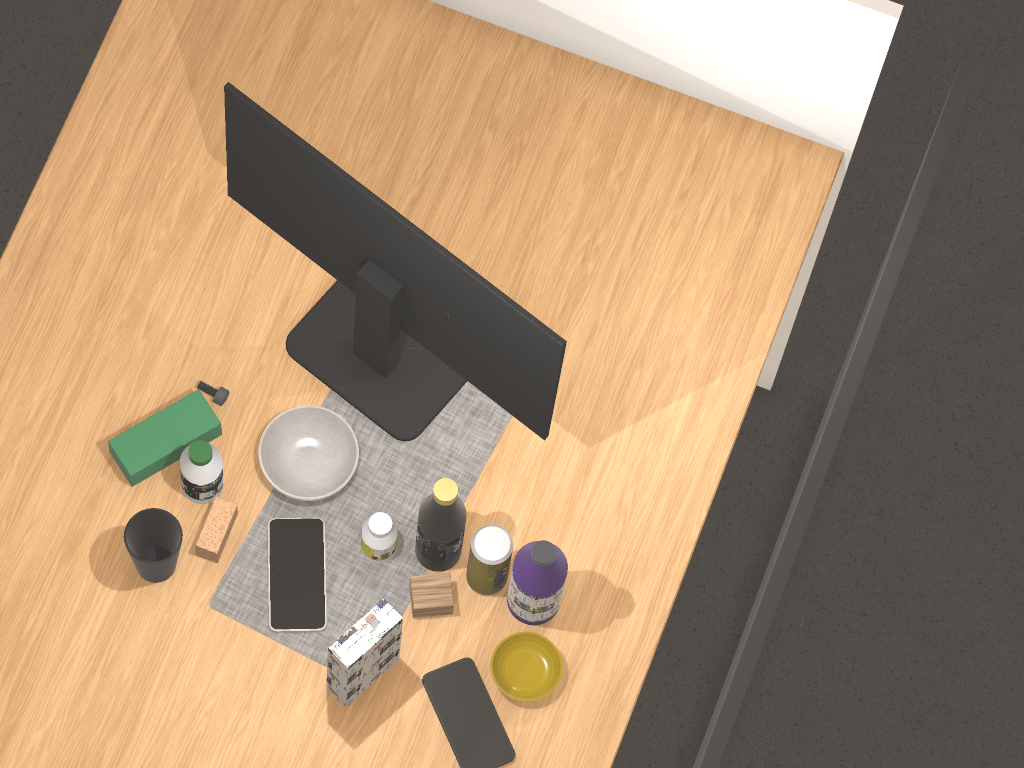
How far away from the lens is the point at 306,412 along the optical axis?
4.731m

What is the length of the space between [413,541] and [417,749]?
0.276 meters

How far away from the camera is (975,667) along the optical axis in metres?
5.633

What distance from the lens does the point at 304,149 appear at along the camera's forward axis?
173.77 inches

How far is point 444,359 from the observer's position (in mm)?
4657

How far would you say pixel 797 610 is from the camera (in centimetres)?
565.0

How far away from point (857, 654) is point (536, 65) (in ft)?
3.874

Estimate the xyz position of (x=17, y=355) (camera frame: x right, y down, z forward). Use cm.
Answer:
(-64.4, -3.7, 477.8)

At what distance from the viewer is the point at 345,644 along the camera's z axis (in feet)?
14.697

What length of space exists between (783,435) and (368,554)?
1240mm

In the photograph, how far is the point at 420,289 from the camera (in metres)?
4.517

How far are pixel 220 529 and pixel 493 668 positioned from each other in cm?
38.9

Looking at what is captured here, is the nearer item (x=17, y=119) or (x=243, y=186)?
(x=243, y=186)

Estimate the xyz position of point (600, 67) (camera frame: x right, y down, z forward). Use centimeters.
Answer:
(12.0, -42.9, 497.8)

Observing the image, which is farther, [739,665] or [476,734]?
[476,734]

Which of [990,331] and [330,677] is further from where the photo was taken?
[990,331]

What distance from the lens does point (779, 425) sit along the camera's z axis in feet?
18.891

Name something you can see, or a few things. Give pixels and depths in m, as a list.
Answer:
- bowl (308, 453): 4.748 m
